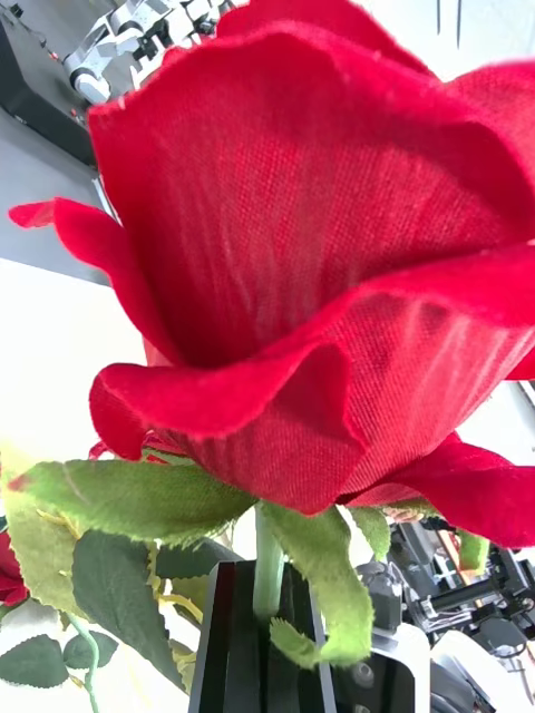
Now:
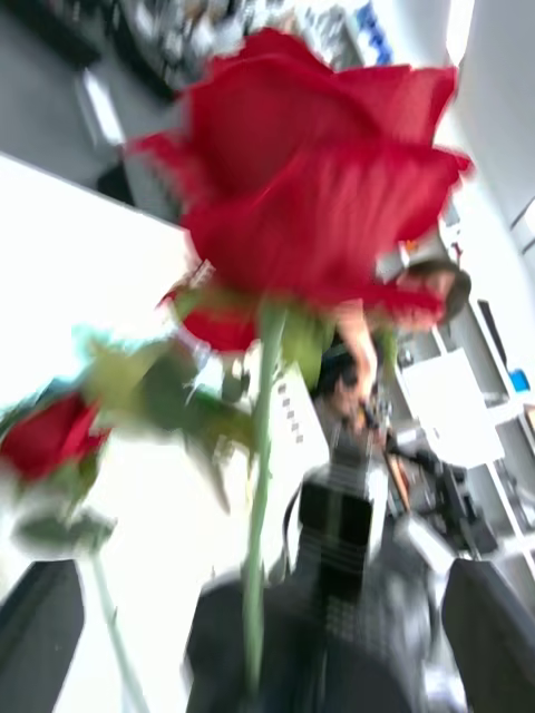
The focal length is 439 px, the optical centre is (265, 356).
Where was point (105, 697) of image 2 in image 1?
out of view
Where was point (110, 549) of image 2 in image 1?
[112, 675]
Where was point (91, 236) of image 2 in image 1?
[94, 324]
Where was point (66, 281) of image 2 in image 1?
[65, 372]
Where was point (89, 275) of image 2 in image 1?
[91, 363]
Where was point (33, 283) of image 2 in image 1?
[30, 378]
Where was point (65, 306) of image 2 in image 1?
[64, 399]
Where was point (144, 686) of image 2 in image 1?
out of view
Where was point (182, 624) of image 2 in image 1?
out of view
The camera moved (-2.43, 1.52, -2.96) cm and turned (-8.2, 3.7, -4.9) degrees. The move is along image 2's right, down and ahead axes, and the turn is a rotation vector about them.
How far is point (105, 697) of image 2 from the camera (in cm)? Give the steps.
Match in image 1: out of view, so can't triangulate
Depth by eye ~ 35.0 cm
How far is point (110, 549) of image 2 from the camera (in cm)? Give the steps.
Match in image 1: (112, 675)
Lens distortion: small
Corrected for the turn = (112, 675) rotated by (8.2, -3.7, 4.9) degrees = (71, 580)
Disparity in x = 71 - 110 = -39 px
Pixels from centre = 71 - 265 = -194 px
Depth = (focal length * move right - pixels from centre * move ahead) / disparity = (439 * (-2.43) - (-194) * (-2.96)) / (-39) = (-1066.77 - 574.24) / (-39) = -1641.01 / (-39) = 42.1 cm
